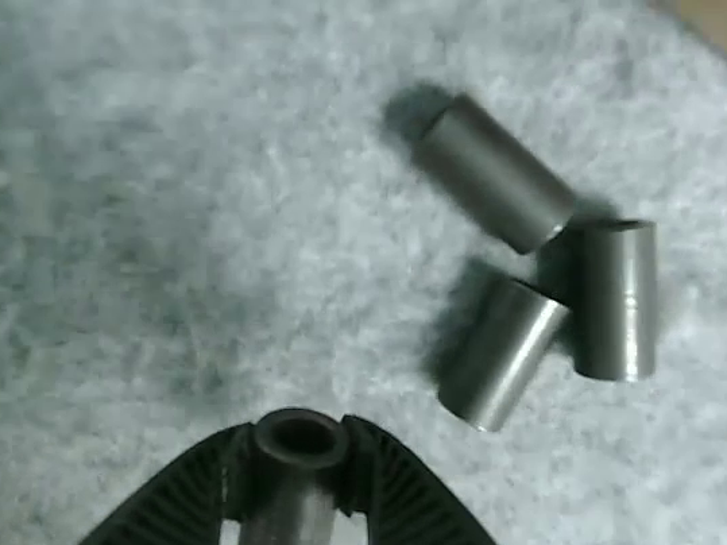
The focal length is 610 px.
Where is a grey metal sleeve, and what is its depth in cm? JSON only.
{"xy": [507, 189], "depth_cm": 12.7}
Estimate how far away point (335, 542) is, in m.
0.166
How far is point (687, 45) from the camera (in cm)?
13.1
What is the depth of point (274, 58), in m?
0.138
